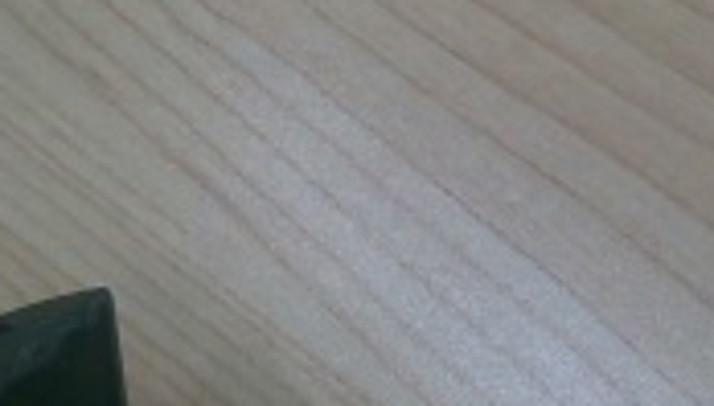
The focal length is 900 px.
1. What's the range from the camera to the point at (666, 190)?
Close to 10.8 centimeters.
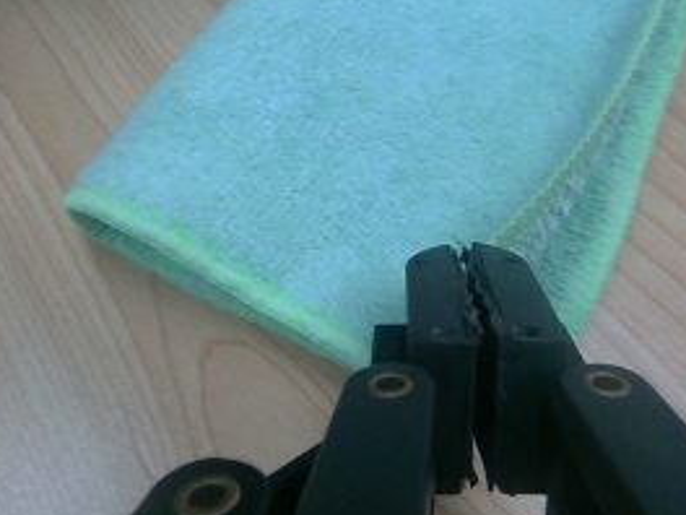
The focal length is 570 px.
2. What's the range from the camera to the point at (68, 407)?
Close to 13.5 centimeters.
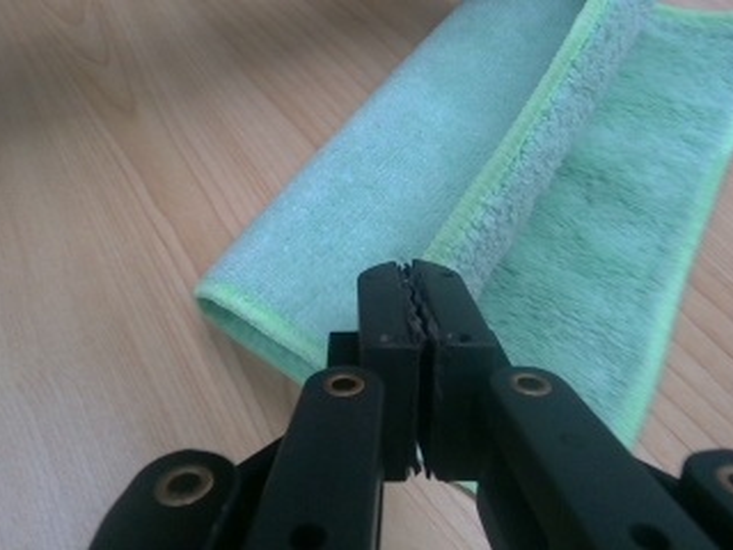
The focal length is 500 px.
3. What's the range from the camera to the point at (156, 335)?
Close to 16.9 centimeters.
